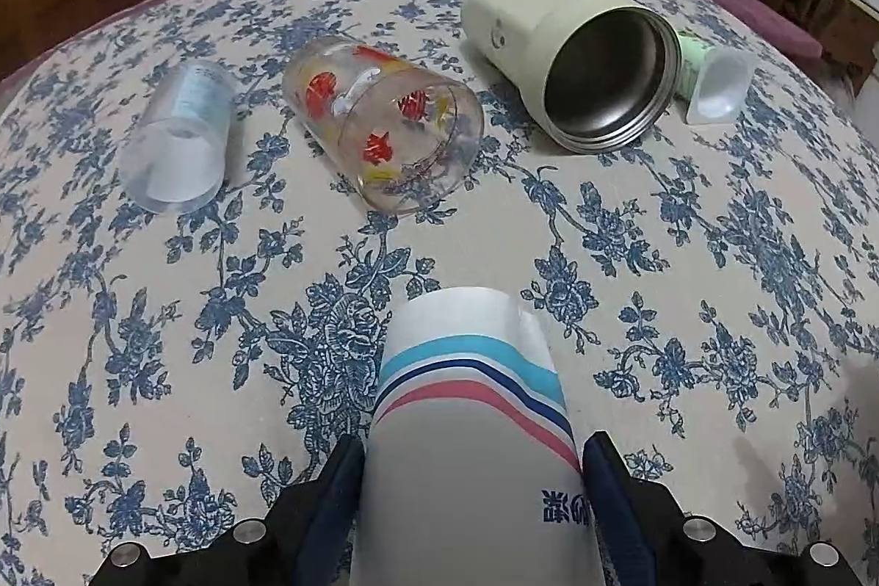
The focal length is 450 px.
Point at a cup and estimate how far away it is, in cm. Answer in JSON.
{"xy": [474, 513], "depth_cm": 9.0}
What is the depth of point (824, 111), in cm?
33.8
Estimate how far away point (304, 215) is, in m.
0.203
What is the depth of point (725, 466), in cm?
15.9
